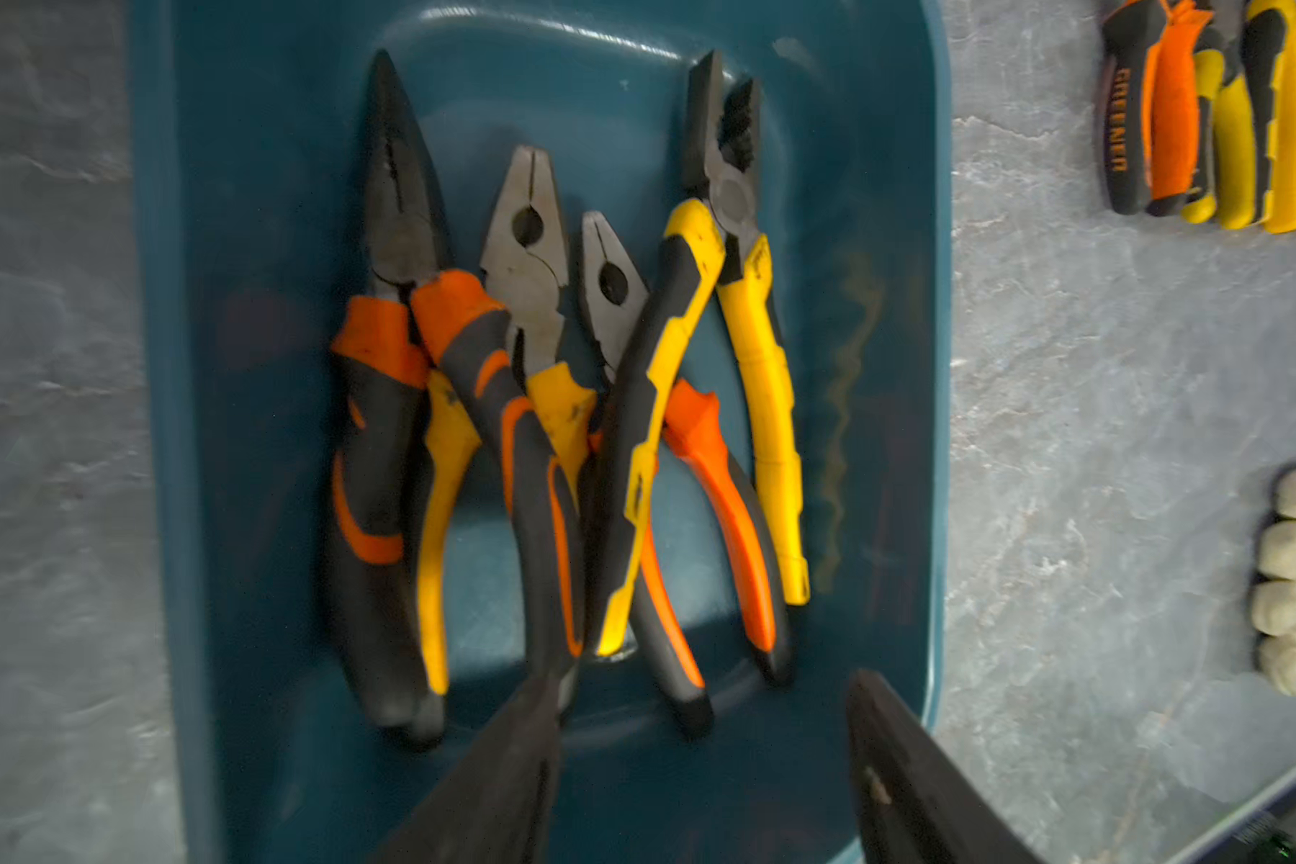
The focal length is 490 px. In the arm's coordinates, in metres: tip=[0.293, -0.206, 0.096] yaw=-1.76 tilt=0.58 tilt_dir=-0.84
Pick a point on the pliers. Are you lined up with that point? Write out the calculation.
Pliers: pixel (613, 295)
Where the gripper would land: (627, 603)
Offset right in the picture: about -0.001 m
Offset up in the picture: about 0.088 m
Picture right, in the arm's axes = (cos(yaw), sin(yaw)) = (cos(-1.76), sin(-1.76)) = (-0.188, -0.982)
Picture up, in the arm's axes = (-sin(yaw), cos(yaw)) = (0.982, -0.188)
Move = offset right * picture right + offset up * picture up = -0.001 * (-0.188, -0.982) + 0.088 * (0.982, -0.188) = (0.087, -0.016) m
Target = tip + move = (0.293, -0.206) + (0.087, -0.016) = (0.380, -0.222) m
Distance to move = sqrt(0.087^2 + (-0.016)^2) = 0.088 m
Lined up (within 0.02 m)? 0.088 >= 0.02, so no
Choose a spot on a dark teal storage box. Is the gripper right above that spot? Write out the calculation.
Dark teal storage box: pixel (248, 73)
Where the gripper would land: (627, 603)
Offset right in the picture: about -0.079 m
Offset up in the picture: about 0.114 m
Picture right, in the arm's axes = (cos(yaw), sin(yaw)) = (cos(-1.76), sin(-1.76)) = (-0.188, -0.982)
Picture up, in the arm's axes = (-sin(yaw), cos(yaw)) = (0.982, -0.188)
Move = offset right * picture right + offset up * picture up = -0.079 * (-0.188, -0.982) + 0.114 * (0.982, -0.188) = (0.127, 0.056) m
Target = tip + move = (0.293, -0.206) + (0.127, 0.056) = (0.420, -0.150) m
Distance to move = sqrt(0.127^2 + 0.056^2) = 0.139 m
Lined up (within 0.02 m)? 0.139 >= 0.02, so no
